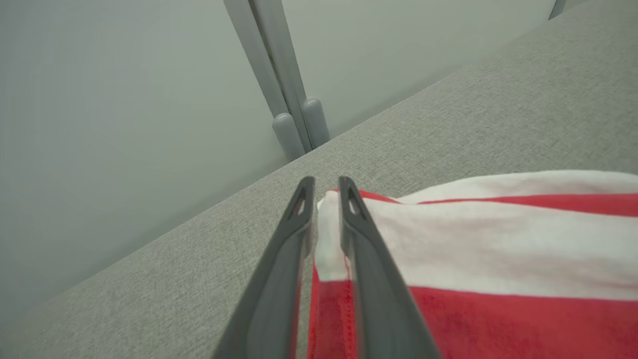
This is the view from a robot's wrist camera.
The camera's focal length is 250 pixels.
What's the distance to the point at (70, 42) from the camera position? Roughly 23.4 centimeters
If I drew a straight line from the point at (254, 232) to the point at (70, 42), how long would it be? Roughly 28.1 centimeters
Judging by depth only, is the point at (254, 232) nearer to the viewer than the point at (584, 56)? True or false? True
